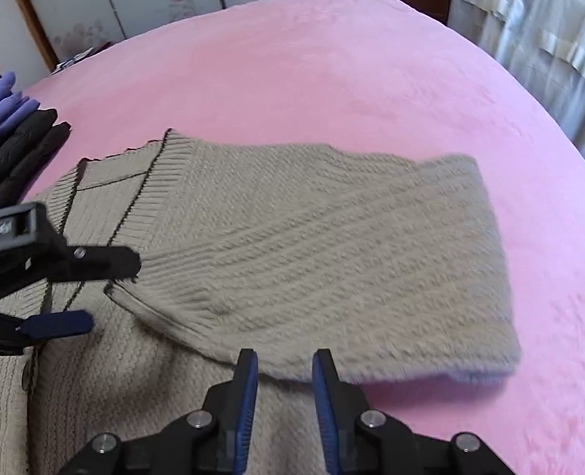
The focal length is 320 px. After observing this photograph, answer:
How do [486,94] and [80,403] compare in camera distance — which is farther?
[486,94]

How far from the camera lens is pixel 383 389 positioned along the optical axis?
163 millimetres

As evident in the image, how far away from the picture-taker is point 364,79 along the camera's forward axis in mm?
381

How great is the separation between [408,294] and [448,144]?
18.7 centimetres

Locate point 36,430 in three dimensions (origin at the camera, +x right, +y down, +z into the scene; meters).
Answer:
(-0.206, 0.147, 0.154)

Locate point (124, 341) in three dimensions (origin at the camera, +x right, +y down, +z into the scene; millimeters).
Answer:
(-124, 74, 201)

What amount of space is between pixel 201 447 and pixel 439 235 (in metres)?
0.18

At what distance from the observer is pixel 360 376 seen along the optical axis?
14.6 cm

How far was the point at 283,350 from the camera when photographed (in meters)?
0.17

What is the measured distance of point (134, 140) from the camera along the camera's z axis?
387 millimetres

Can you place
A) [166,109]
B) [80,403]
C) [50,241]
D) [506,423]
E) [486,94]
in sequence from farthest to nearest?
[166,109], [486,94], [80,403], [506,423], [50,241]

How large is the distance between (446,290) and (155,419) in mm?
195

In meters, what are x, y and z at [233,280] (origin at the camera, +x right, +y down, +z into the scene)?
(-0.040, 0.029, 0.209)

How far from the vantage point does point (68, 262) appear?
12.5 centimetres

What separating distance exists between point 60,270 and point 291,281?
137 millimetres

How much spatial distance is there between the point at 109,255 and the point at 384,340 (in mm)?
152

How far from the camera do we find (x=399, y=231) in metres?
0.20

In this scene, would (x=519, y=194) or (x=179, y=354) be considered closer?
(x=179, y=354)

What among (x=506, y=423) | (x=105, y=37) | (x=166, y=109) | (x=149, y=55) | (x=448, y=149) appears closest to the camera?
(x=506, y=423)

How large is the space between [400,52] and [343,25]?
0.728 feet

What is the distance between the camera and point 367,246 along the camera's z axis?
0.658ft

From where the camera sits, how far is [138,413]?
16.6 cm

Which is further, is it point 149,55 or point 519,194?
point 149,55
